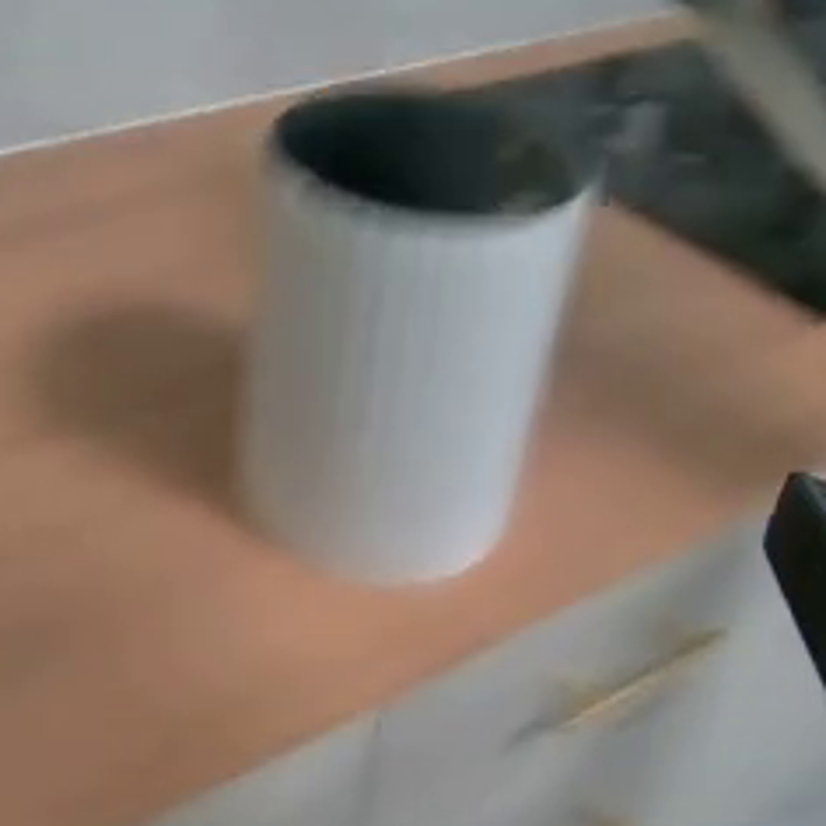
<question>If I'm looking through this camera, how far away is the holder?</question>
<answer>46.3 cm</answer>
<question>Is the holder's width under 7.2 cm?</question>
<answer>no</answer>
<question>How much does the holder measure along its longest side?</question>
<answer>22.8 cm</answer>
